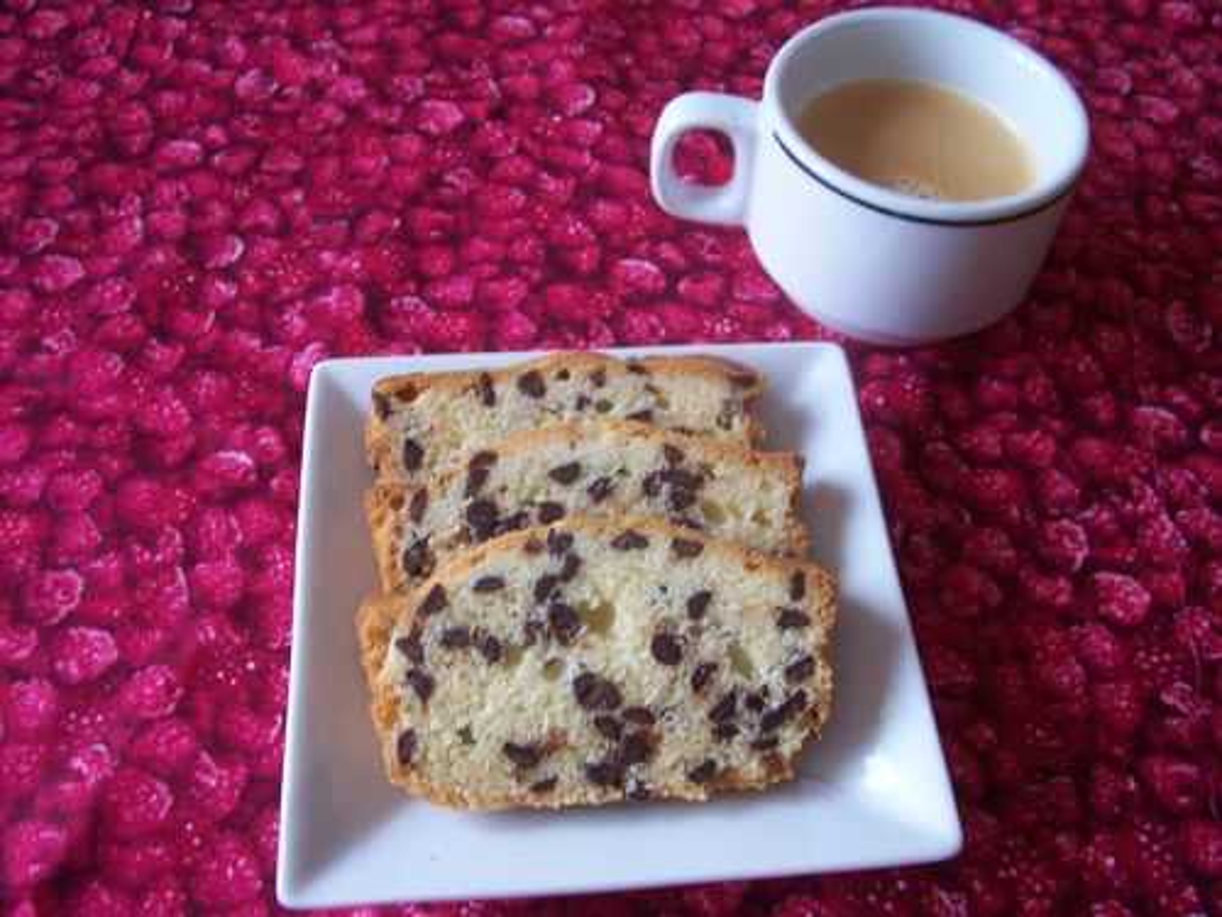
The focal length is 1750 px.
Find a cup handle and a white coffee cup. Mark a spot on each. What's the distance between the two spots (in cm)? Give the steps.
Cup handle: at (705, 118), depth ≈ 46.2 cm
White coffee cup: at (871, 223), depth ≈ 43.4 cm
Difference in the image plane ≈ 5.1 cm
Depth difference = 46.2 - 43.4 = 2.8 cm
Straight-line distance = √(difference in the image plane² + depth difference²) = √(5.1² + 2.8²) = 5.8 cm
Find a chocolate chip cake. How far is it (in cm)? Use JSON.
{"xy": [600, 668], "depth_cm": 40.0}
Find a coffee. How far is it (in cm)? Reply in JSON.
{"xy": [917, 140], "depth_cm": 48.0}
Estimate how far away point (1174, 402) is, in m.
0.48
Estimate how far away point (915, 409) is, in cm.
47.8
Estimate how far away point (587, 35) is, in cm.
56.9
